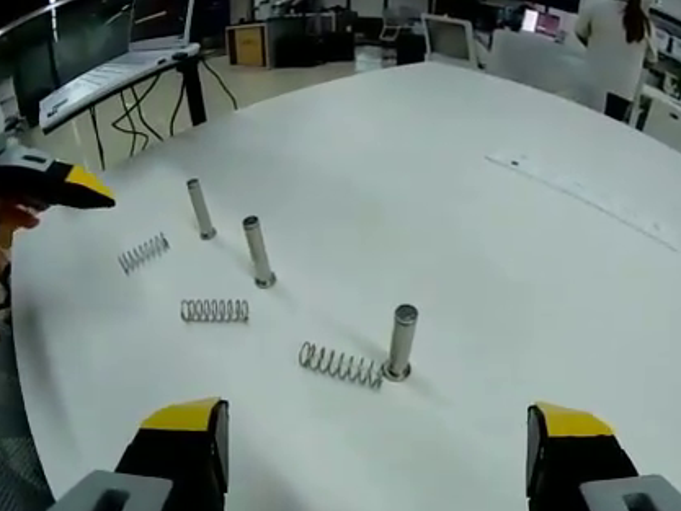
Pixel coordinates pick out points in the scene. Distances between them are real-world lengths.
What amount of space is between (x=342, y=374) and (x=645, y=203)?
1.598 feet

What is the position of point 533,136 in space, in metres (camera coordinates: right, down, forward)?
(0.325, -0.207, 0.502)

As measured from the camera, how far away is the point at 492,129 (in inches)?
20.17

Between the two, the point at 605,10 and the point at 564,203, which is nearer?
the point at 564,203

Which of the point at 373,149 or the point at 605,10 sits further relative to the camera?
the point at 605,10

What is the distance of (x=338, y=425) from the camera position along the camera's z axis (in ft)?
0.589

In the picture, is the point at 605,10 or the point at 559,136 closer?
the point at 559,136

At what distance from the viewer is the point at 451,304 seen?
0.243 metres

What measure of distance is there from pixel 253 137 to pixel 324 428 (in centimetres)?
43.5

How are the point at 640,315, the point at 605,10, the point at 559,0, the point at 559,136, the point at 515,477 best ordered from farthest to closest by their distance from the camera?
1. the point at 559,0
2. the point at 605,10
3. the point at 559,136
4. the point at 640,315
5. the point at 515,477

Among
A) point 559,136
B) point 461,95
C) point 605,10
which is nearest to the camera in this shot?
point 559,136

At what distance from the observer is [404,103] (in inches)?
23.75

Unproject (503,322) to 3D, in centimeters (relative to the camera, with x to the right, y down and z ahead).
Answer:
(11.7, 4.9, 22.7)

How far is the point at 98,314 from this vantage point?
0.243 metres

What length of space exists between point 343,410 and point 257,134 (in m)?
0.438

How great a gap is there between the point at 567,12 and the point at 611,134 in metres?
2.716

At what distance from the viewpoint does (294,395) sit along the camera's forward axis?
0.195 metres

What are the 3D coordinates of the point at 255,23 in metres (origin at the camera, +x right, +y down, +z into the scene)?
(-1.325, -3.396, 4.170)

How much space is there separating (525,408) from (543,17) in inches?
137.34

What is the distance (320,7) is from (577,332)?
5.830 m

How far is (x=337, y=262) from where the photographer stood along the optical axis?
281 millimetres

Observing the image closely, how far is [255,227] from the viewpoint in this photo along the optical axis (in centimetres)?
22.8

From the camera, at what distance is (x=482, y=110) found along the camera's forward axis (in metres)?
0.595
